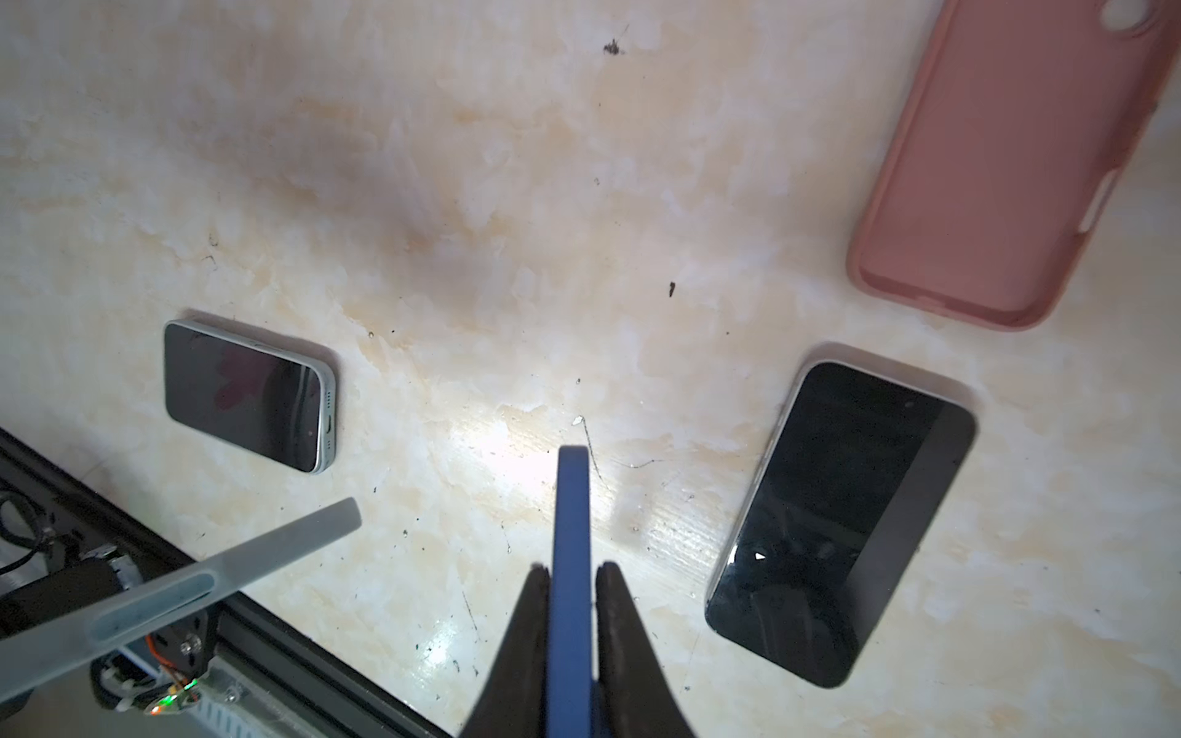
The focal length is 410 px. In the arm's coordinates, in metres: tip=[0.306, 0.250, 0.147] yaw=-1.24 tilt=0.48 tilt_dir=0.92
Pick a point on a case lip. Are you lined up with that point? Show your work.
Case lip: pixel (326, 426)
Going straight down, the gripper lands at: (646, 438)
Offset right in the picture ≈ -0.210 m
Offset up in the picture ≈ -0.007 m, after correcting for the viewing angle (in raw pixels, the point is above the landing spot)
Picture right, in the arm's axes = (cos(yaw), sin(yaw)) = (cos(-1.24), sin(-1.24)) = (0.325, -0.946)
Picture up, in the arm's axes = (-sin(yaw), cos(yaw)) = (0.946, 0.325)
Move = offset right × picture right + offset up × picture up = -0.210 × (0.325, -0.946) + (-0.007) × (0.946, 0.325) = (-0.075, 0.196) m
Goal = tip + move = (0.306, 0.250) + (-0.075, 0.196) = (0.231, 0.446) m
Length of the move = √((-0.075)² + 0.196²) = 0.210 m
Lined up (within 0.02 m)? 0.210 ≥ 0.02, so no
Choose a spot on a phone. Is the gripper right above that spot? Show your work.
Phone: pixel (252, 393)
Going straight down, the gripper lands at: (646, 438)
Offset right in the picture ≈ -0.266 m
Offset up in the picture ≈ 0.011 m
Picture right, in the arm's axes = (cos(yaw), sin(yaw)) = (cos(-1.24), sin(-1.24)) = (0.325, -0.946)
Picture up, in the arm's axes = (-sin(yaw), cos(yaw)) = (0.946, 0.325)
Move = offset right × picture right + offset up × picture up = -0.266 × (0.325, -0.946) + 0.011 × (0.946, 0.325) = (-0.076, 0.255) m
Goal = tip + move = (0.306, 0.250) + (-0.076, 0.255) = (0.230, 0.505) m
Length of the move = √((-0.076)² + 0.255²) = 0.266 m
Lined up (within 0.02 m)? 0.266 ≥ 0.02, so no
